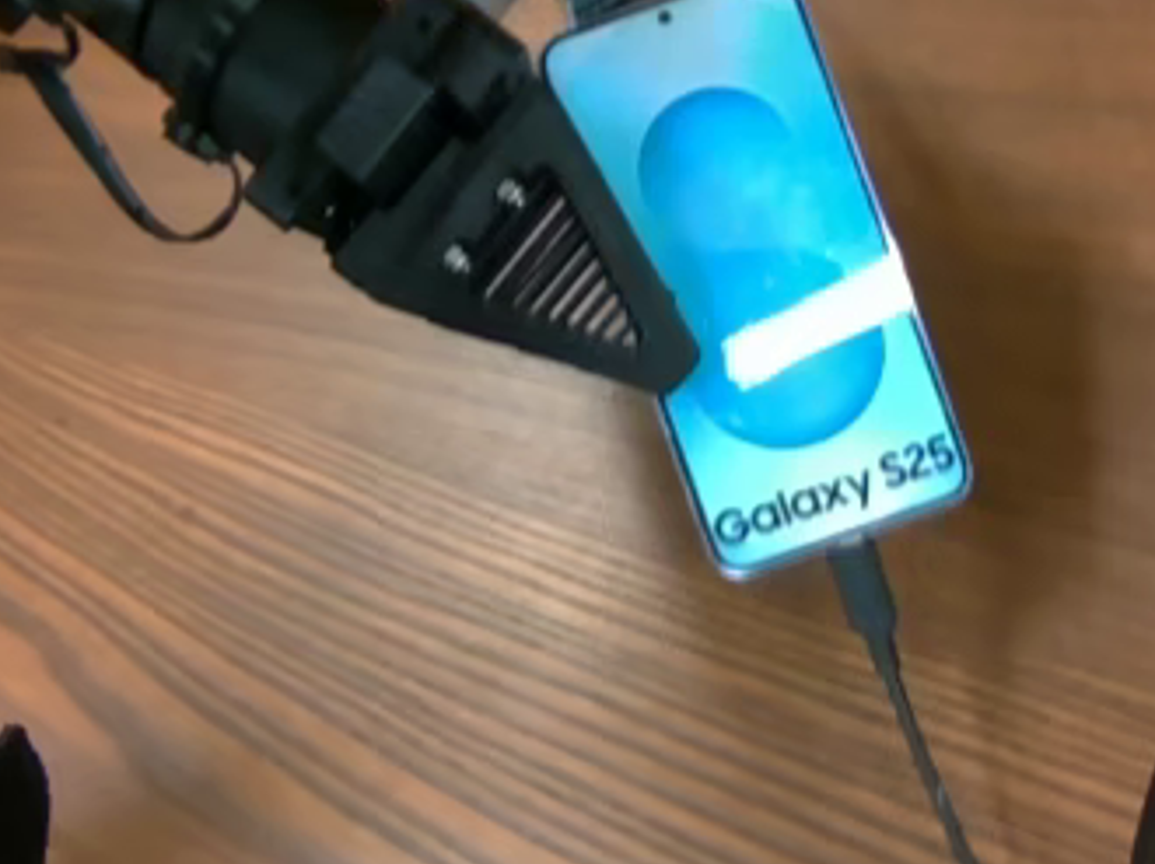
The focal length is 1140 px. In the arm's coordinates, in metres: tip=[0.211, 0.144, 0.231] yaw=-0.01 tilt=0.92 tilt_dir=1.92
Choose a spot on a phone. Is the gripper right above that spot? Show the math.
Phone: pixel (806, 421)
Where the gripper would land: (975, 860)
Error right in the image ~ -0.018 m
Error up in the image ~ 0.096 m
Image right, in the arm's axes = (cos(yaw), sin(yaw)) = (cos(-0.01), sin(-0.01)) = (1.000, -0.010)
Image up, in the arm's axes = (-sin(yaw), cos(yaw)) = (0.010, 1.000)
Move = error right * image right + error up * image up = -0.018 * (1.000, -0.010) + 0.096 * (0.010, 1.000) = (-0.017, 0.096) m
Target = tip + move = (0.211, 0.144) + (-0.017, 0.096) = (0.194, 0.240) m
Distance to move = sqrt((-0.017)**2 + 0.096**2) = 0.097 m
Lined up (within 0.02 m)? 0.097 >= 0.02, so no
